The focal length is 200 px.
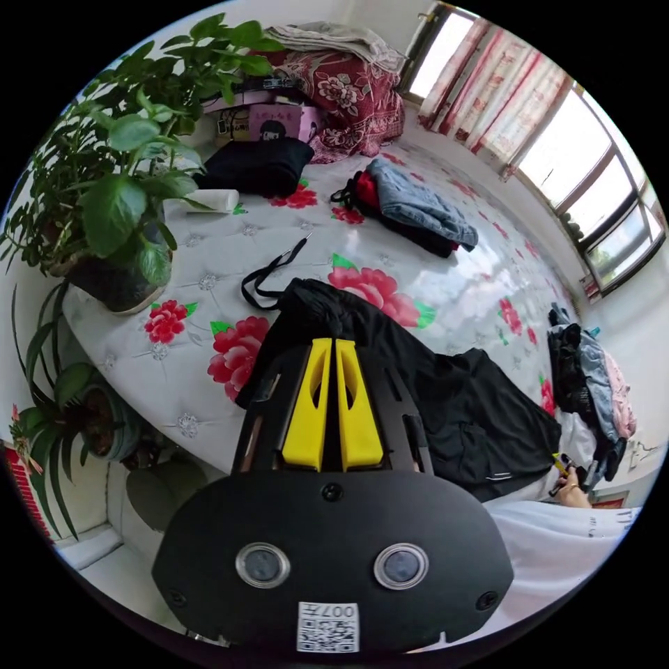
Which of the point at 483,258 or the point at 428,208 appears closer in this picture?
the point at 428,208

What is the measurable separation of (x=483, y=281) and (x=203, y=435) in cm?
79.6

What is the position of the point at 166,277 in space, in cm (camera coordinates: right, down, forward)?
(-29.8, -11.0, 25.7)

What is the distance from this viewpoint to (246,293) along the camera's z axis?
298mm

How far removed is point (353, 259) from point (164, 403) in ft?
1.370

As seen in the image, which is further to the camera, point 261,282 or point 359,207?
point 359,207

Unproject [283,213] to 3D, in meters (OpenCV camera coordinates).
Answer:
(-0.121, -0.289, 0.385)

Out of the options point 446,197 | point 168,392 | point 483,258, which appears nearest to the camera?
point 168,392

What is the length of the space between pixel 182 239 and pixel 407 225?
0.532 metres

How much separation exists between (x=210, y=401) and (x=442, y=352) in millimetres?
410

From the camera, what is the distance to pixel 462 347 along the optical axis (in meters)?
0.381

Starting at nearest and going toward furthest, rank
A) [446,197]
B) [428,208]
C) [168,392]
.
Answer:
1. [168,392]
2. [428,208]
3. [446,197]

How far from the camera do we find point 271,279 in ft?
1.049

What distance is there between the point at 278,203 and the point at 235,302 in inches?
11.27

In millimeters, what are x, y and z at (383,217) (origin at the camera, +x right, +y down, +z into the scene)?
(123, -318, 444)

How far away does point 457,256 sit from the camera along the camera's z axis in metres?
0.513

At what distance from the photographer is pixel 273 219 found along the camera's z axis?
1.219 ft

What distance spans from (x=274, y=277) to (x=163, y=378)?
244 mm

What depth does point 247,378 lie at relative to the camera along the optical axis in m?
0.250

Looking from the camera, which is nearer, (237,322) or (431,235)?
(237,322)

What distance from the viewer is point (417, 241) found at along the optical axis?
46.3 cm

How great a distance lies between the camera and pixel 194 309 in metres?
0.269

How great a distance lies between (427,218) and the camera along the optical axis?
39.5 centimetres
